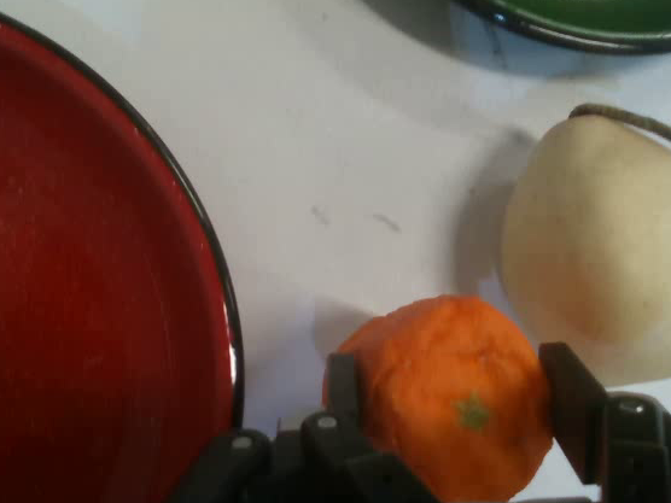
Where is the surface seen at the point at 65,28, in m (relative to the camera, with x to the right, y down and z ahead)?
(-0.094, -0.078, 0.256)

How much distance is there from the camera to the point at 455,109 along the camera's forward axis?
283mm

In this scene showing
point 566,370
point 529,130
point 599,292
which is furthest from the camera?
point 529,130

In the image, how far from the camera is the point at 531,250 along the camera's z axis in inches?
9.65

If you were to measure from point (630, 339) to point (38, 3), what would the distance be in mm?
225

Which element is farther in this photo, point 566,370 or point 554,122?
point 554,122

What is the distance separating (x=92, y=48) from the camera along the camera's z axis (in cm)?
25.7

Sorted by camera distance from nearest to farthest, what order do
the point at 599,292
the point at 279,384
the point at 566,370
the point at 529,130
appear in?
the point at 566,370 < the point at 599,292 < the point at 279,384 < the point at 529,130

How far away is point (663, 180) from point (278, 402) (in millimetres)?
144

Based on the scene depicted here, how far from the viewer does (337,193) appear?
0.882 ft

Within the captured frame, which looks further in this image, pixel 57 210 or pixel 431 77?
pixel 431 77

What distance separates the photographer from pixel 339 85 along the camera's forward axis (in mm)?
274

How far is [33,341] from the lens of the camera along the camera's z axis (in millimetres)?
237

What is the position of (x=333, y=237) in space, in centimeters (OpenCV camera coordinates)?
(-0.1, -0.5, 26.6)

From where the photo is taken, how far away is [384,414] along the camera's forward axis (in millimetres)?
163

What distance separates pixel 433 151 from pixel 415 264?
0.145 ft

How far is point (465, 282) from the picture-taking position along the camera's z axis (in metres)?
0.275

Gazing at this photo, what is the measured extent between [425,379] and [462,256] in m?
0.117

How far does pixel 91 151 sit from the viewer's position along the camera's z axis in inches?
9.01

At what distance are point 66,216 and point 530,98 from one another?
17.9 centimetres

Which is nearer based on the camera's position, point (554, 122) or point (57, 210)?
point (57, 210)

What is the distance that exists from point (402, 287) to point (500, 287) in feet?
0.126

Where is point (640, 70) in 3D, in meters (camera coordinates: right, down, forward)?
(0.123, -0.073, 0.301)
